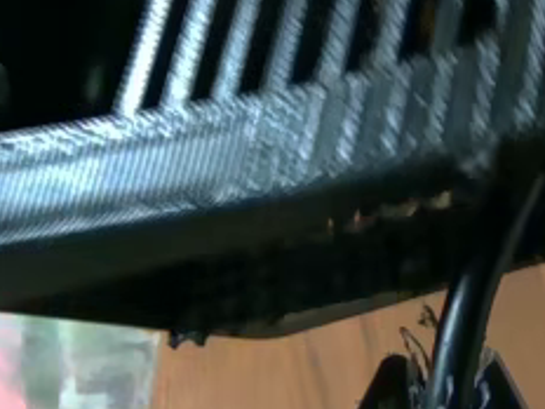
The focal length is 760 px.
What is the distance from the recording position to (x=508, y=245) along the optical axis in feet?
0.290

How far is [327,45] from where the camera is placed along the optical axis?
0.219 feet

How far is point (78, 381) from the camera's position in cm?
109.2

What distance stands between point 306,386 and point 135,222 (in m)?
0.744

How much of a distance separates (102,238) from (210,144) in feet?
0.040

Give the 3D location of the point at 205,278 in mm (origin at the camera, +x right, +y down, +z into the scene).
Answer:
(-9, 10, 114)

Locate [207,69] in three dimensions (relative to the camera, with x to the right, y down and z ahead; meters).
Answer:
(-0.006, -0.013, 0.073)

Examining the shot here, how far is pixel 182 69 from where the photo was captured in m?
0.073

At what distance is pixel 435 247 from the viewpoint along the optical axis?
9.9 cm

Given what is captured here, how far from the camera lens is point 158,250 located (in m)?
0.070

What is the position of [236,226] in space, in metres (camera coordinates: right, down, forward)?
(-0.003, 0.002, 0.067)

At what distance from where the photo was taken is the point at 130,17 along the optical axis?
0.081 m

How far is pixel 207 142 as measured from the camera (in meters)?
0.066

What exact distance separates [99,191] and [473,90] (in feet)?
0.105

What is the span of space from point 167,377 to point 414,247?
2.832 feet

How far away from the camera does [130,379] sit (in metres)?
1.094
